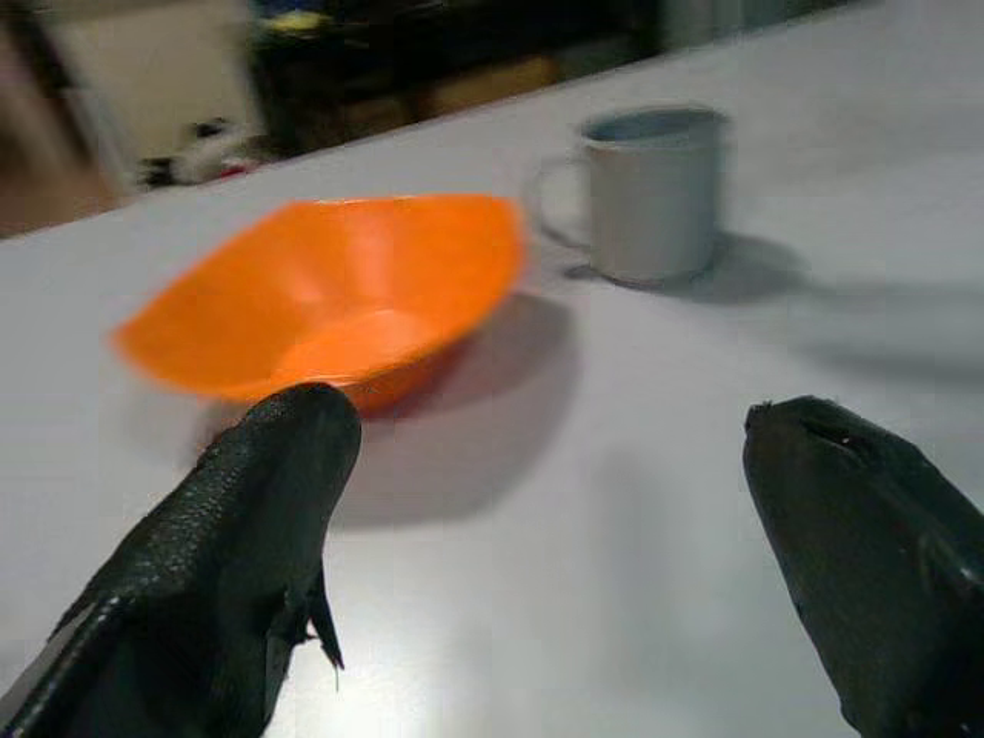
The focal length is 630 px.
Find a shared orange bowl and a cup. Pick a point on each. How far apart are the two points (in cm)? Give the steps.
Shared orange bowl: pixel (354, 295), depth ~ 35.7 cm
Cup: pixel (631, 154), depth ~ 30.6 cm
Gap across the image ~ 15.9 cm
Depth gap = 35.7 - 30.6 = 5.1 cm
Straight-line distance = sqrt(gap across the image**2 + depth gap**2) = sqrt(15.9**2 + 5.1**2) = 16.7 cm
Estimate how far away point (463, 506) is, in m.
0.24
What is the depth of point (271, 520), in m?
0.07
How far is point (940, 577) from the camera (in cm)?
6.1
